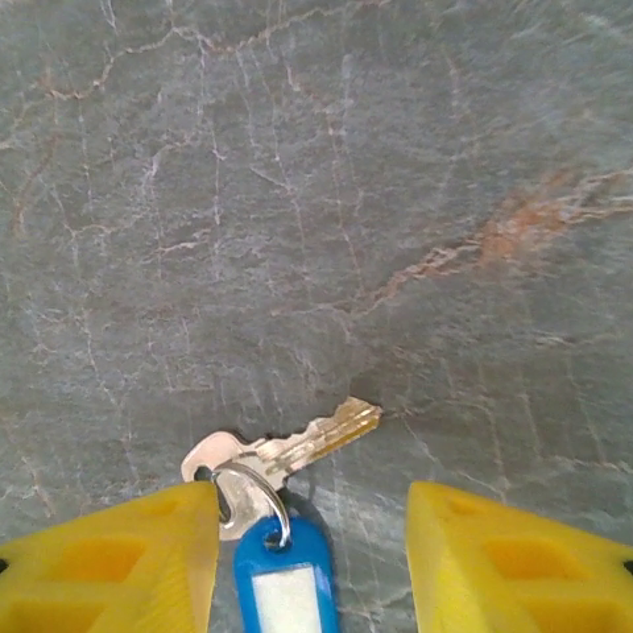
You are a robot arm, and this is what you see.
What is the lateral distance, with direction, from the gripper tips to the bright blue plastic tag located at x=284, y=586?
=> Left 7 mm.
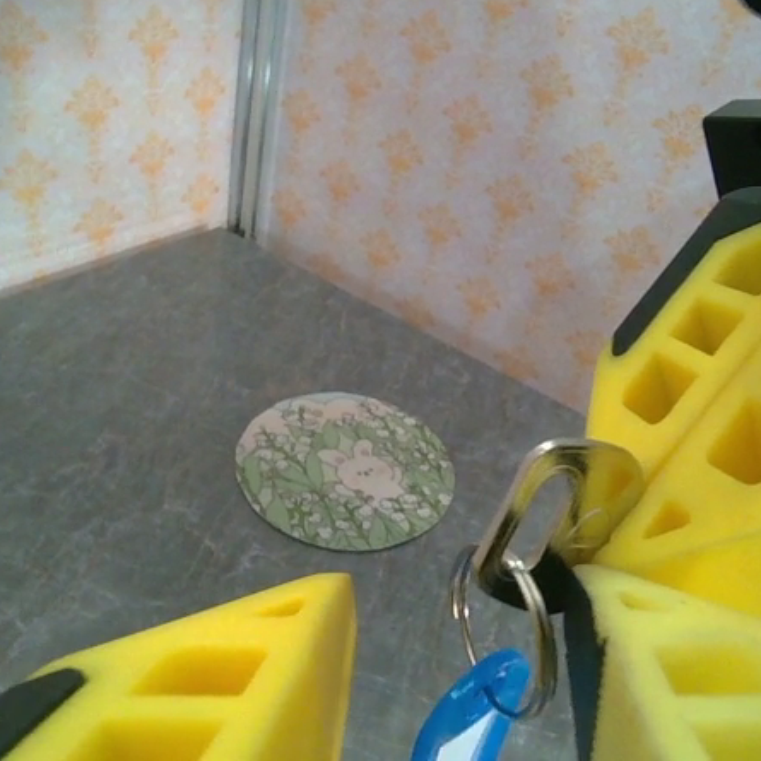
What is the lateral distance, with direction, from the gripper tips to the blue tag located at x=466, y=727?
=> Right 1 mm.
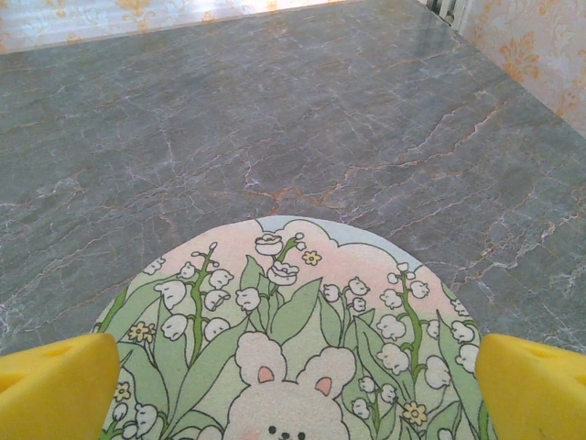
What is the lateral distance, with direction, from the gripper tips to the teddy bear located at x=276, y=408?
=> Left 9 mm.
